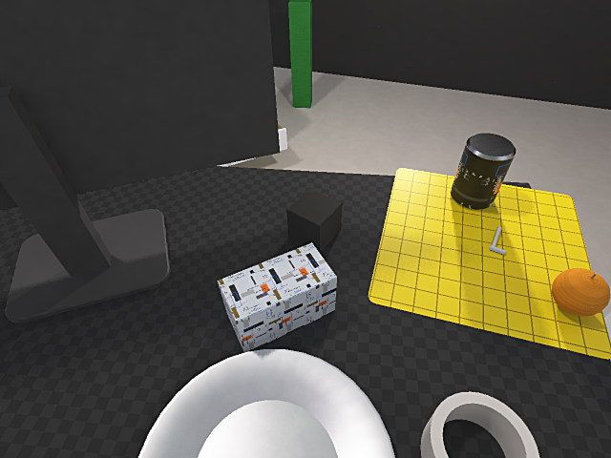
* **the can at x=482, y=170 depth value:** 60.1 centimeters.
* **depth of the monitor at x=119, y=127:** 46.4 centimeters.
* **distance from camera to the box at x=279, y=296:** 45.4 centimeters.
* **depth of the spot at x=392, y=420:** 42.8 centimeters.
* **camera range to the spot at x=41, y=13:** 36.7 centimeters.
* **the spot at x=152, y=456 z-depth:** 39.2 centimeters.
